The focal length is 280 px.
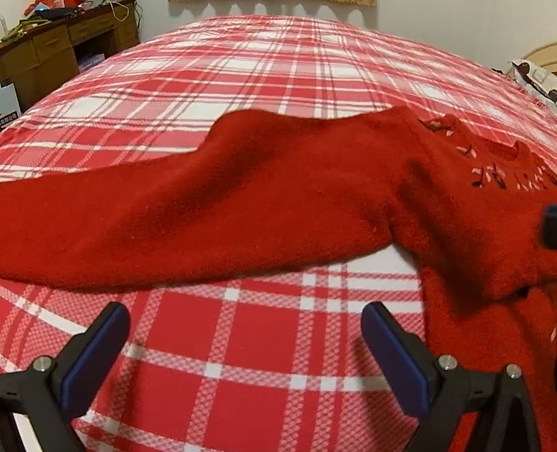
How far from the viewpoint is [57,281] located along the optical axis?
0.122m

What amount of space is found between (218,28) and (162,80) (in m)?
0.533

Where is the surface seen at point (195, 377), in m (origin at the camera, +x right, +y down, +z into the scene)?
(-0.036, 0.069, 0.108)

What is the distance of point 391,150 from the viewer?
0.224m

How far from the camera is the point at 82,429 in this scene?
0.256ft

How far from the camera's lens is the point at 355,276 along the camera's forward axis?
0.151 metres

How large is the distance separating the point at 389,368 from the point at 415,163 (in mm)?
156

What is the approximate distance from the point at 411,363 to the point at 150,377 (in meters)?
0.109

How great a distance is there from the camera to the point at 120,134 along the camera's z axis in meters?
0.238

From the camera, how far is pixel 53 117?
258 mm

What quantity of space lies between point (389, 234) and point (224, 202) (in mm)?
107

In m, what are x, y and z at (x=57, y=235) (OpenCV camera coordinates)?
(-0.145, 0.007, 0.141)

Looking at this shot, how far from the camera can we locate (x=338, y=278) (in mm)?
150

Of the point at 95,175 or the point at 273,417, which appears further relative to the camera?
the point at 95,175

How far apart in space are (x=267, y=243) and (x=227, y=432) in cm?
10.1

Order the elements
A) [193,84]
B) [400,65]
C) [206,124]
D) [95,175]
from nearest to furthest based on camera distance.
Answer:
[95,175]
[206,124]
[193,84]
[400,65]

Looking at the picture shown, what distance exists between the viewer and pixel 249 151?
0.641 ft

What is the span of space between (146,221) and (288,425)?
134 mm

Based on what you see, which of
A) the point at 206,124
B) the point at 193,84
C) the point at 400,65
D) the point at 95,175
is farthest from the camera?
the point at 400,65

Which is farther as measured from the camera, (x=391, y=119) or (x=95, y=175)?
(x=391, y=119)

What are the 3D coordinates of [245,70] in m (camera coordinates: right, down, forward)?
(-0.044, -0.236, 0.371)

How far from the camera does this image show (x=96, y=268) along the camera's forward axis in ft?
0.429

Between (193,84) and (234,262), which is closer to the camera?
(234,262)
